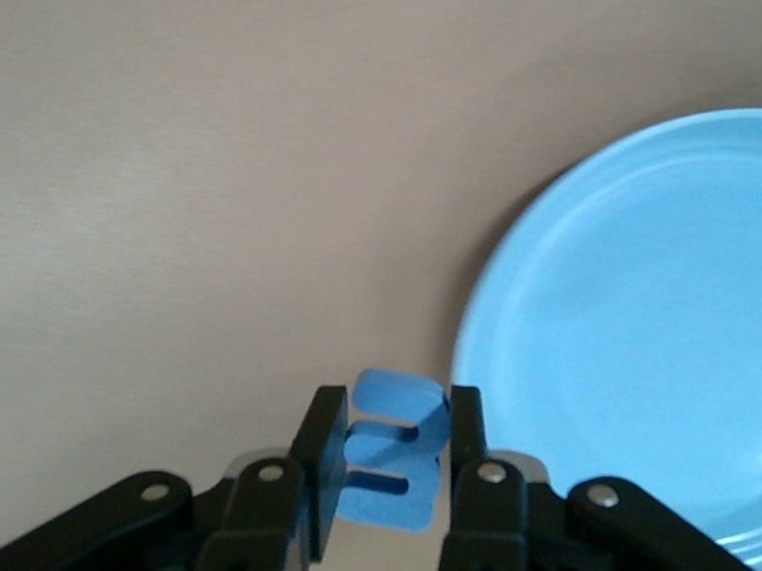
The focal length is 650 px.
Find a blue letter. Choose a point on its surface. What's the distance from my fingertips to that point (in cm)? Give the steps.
Where the fingertips would meet: at (396, 442), depth ≈ 16.4 cm
Blue letter: at (394, 470), depth ≈ 15.1 cm
Ahead = object depth − fingertip depth = 15.1 − 16.4 = -1.3 cm
Right of the fingertips ≈ 0.0 cm
Down from the fingertips ≈ 0.2 cm
Straight-line distance = √(ahead² + right² + down²) = √((-1.3)² + 0.0² + 0.2²) = 1.3 cm
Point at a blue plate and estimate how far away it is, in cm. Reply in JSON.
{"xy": [729, 341], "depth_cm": 24.6}
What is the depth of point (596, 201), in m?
0.228
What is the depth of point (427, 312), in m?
0.246
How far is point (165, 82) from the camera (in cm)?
22.9
